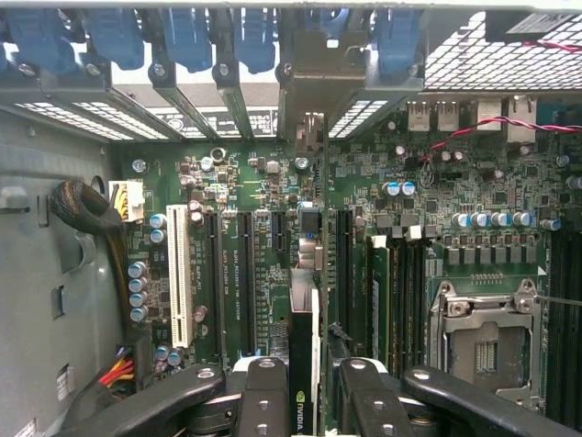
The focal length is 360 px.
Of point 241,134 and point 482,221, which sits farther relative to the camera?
point 482,221

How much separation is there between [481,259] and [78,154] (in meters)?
0.244

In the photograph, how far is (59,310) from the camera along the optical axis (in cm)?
16.6

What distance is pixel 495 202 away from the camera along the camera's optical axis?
234 mm

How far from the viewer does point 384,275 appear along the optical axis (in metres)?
0.206

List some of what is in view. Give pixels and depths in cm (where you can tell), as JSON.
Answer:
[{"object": "gpu", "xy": [306, 334]}, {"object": "motherboard", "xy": [273, 183], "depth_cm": 22.6}]

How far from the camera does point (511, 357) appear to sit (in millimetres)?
238

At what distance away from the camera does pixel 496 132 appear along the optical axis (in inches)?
8.26

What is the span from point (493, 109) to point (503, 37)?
117 mm

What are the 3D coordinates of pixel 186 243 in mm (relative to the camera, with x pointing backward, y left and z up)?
(-219, 63, -15)

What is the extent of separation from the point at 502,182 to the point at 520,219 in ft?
0.087

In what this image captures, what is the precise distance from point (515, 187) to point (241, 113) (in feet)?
0.610

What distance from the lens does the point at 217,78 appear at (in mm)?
116

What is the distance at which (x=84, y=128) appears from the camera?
170 mm

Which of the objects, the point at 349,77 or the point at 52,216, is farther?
the point at 52,216

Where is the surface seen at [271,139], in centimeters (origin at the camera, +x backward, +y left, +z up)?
(-22.2, 1.2, 4.8)

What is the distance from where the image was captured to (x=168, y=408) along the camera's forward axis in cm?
8.3

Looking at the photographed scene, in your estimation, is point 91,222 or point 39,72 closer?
point 39,72
